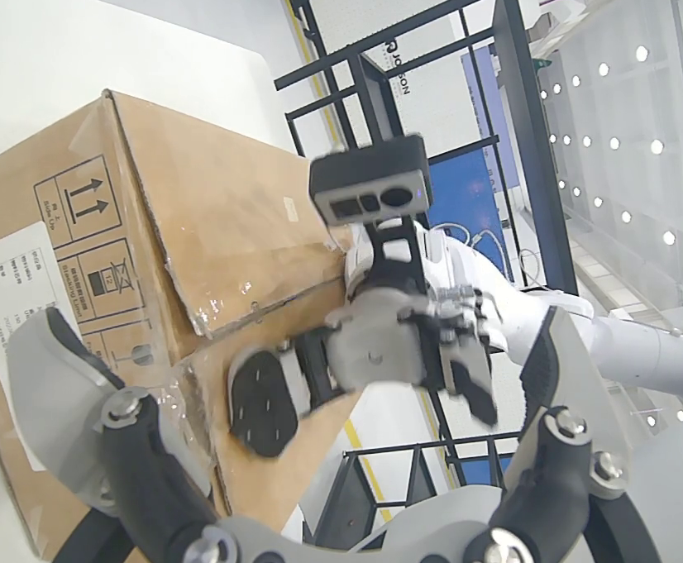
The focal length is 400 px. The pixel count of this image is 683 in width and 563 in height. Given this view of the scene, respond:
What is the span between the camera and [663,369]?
0.479m

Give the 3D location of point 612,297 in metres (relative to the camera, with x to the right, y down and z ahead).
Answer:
(3.617, 0.205, 5.089)

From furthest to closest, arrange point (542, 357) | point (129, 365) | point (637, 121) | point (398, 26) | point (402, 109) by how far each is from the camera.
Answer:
point (637, 121) > point (402, 109) > point (398, 26) > point (129, 365) > point (542, 357)

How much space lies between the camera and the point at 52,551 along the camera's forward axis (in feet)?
0.769

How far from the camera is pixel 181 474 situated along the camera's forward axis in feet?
0.237

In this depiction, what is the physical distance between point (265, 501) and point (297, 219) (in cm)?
20.0

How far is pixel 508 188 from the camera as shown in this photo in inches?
109.55

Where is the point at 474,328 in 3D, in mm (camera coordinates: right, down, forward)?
(71, 25, 210)

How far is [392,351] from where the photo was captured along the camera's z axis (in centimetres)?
22.9

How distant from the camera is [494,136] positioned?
2.655m

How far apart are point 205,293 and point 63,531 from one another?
0.586ft

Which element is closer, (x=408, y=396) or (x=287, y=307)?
(x=287, y=307)

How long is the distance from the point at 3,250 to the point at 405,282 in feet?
0.773

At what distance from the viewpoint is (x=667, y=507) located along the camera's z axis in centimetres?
35.5

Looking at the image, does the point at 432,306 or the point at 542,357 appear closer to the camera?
the point at 542,357

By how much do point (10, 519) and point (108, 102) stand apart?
25.8cm

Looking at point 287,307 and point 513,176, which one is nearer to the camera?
point 287,307

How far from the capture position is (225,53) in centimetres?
61.5

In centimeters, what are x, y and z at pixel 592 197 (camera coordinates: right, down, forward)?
(365.9, -123.5, 561.1)

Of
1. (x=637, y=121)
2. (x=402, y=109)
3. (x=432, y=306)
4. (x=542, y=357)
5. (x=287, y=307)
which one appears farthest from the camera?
(x=637, y=121)

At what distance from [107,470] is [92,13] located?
0.479 m

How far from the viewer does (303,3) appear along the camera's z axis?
2.768 metres

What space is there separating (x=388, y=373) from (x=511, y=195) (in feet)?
9.839
